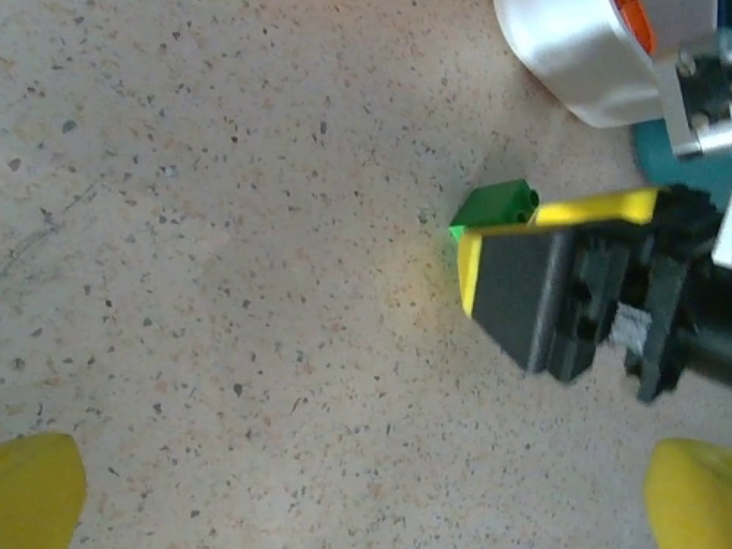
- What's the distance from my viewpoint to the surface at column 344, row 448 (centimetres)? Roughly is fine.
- 22 cm.
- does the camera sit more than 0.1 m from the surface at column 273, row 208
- yes
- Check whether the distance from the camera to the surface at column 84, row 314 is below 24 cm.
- yes
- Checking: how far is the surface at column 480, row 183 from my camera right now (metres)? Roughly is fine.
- It's 0.29 m away.
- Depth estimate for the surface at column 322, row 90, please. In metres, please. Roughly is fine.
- Somewhere near 0.23 m.
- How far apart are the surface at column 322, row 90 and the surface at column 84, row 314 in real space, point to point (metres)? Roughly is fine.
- approx 0.12 m
